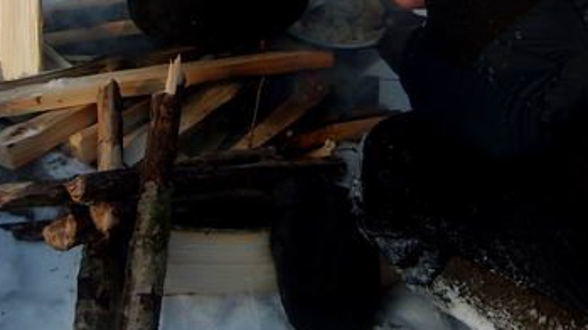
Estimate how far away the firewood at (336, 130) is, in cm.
326.2
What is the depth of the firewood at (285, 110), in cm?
328.5
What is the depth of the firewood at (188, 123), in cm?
323.6
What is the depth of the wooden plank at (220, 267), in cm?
284.4
